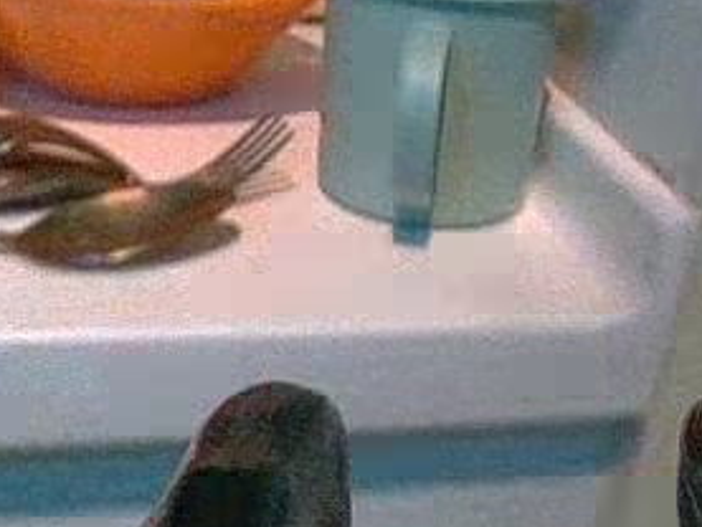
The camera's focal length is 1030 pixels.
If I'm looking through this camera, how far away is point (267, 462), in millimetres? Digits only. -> 80
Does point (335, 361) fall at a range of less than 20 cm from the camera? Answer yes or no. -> no
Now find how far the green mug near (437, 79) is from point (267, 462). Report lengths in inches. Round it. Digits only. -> 10
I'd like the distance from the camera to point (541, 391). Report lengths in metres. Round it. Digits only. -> 0.31
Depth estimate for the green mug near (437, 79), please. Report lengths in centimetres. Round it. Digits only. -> 32
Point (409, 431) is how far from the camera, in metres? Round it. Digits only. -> 0.31
